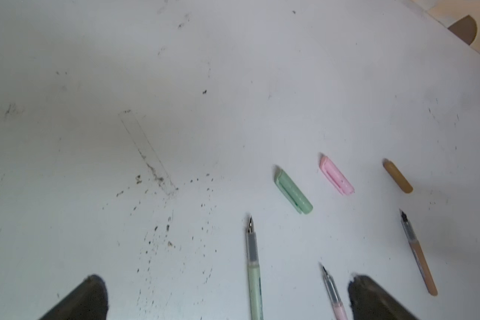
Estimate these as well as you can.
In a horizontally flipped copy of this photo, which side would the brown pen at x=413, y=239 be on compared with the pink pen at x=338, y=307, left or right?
left
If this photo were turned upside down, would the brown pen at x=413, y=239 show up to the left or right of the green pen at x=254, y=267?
left
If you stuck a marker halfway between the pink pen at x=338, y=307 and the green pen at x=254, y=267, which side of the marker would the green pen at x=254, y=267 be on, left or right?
left
